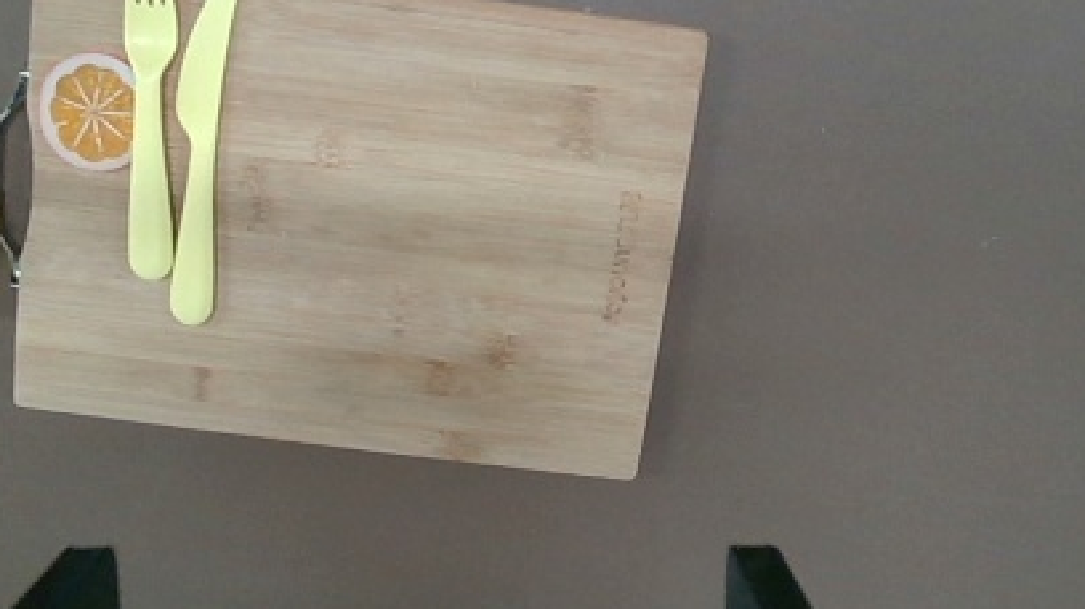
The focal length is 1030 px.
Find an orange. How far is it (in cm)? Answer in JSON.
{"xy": [89, 89], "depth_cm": 50.3}
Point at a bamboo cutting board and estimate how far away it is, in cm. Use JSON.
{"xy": [448, 174], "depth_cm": 51.3}
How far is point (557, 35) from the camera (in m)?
0.502
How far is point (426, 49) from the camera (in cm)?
50.2
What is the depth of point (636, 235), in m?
0.519
